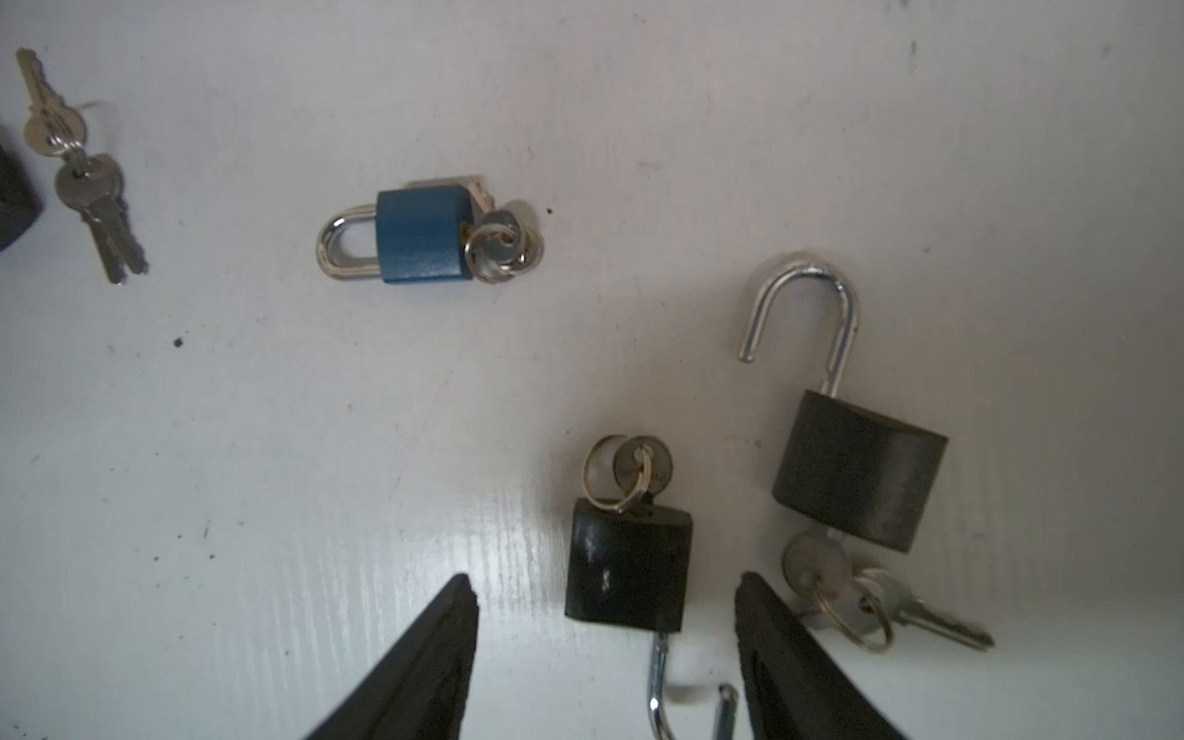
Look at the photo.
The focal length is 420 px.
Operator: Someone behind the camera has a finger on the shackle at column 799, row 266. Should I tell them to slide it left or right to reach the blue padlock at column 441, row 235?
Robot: Left
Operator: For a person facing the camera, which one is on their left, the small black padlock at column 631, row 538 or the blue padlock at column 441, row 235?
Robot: The small black padlock
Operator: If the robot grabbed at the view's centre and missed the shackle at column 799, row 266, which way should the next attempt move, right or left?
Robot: Right
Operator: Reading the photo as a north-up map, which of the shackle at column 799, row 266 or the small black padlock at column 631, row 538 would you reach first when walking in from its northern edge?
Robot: The shackle
